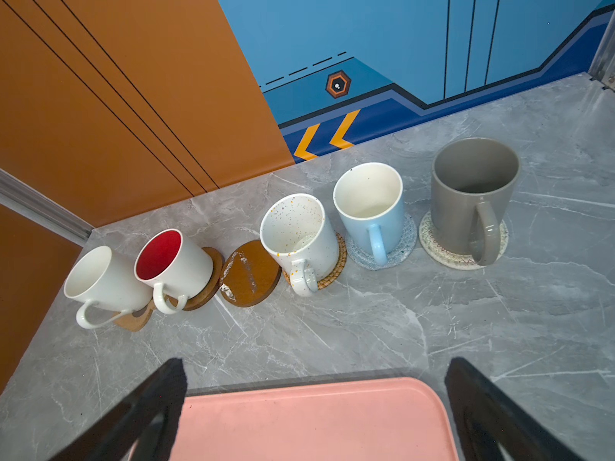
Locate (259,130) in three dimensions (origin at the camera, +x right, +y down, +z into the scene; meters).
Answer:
(-0.097, -0.191, 0.528)

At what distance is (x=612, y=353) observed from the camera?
236 mm

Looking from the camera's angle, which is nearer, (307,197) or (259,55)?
(307,197)

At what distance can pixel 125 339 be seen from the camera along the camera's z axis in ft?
1.529

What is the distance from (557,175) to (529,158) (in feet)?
0.143

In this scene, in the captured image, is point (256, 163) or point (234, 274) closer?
point (234, 274)

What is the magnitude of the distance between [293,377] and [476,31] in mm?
561

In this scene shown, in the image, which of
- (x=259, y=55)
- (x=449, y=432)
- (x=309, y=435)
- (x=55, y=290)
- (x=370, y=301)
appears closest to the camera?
(x=449, y=432)

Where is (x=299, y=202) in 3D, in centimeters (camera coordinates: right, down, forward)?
(-1.1, -3.8, 36.4)

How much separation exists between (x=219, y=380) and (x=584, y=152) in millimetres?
589

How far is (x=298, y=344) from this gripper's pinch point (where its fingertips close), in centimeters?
27.3

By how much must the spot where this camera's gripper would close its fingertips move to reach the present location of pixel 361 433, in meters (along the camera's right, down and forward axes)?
(0.054, 0.150, 0.178)

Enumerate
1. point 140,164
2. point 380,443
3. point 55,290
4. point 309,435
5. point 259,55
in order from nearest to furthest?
point 380,443 → point 309,435 → point 259,55 → point 140,164 → point 55,290

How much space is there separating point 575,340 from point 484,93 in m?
0.421

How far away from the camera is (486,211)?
0.238m

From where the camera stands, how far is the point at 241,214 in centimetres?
53.1

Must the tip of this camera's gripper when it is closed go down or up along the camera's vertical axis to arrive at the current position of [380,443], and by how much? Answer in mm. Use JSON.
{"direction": "down", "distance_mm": 153}

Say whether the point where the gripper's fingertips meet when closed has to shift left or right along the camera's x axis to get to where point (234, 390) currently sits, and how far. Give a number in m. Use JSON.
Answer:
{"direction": "left", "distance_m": 0.098}

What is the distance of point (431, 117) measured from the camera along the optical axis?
20.02 inches

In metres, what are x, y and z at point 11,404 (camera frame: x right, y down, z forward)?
(-0.507, 0.280, 0.477)

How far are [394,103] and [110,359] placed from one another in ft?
2.162

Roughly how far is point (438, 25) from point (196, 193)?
0.592 meters

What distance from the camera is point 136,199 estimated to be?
668mm

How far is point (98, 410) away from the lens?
0.408m

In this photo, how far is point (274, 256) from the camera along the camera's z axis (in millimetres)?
323

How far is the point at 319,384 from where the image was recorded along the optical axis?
11.89 inches

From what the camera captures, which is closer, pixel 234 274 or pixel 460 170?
pixel 460 170
